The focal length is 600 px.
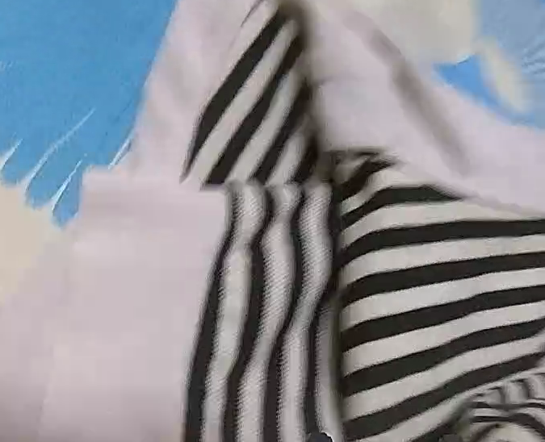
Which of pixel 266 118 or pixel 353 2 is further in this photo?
pixel 353 2

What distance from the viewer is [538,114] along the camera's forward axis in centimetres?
35.4

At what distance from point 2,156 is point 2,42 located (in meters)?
0.060

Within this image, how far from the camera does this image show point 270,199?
24.6cm

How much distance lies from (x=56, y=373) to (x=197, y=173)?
0.099 metres

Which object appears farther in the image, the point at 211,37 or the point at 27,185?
the point at 211,37

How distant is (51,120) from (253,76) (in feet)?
0.301

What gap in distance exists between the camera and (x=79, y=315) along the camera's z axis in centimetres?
21.3

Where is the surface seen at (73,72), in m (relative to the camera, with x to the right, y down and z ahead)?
(-0.092, -0.069, 0.256)

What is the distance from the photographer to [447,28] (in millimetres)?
354

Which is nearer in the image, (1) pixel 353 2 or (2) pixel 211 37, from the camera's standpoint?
(2) pixel 211 37

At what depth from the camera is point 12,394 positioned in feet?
0.636

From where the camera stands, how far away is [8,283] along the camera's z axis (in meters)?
0.215

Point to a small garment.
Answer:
[511,281]

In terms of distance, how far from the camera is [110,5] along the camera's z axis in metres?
0.276

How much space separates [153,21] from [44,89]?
6.5 cm

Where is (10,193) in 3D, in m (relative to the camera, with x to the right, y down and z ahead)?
(-0.108, -0.014, 0.228)

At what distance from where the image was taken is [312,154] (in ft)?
0.854
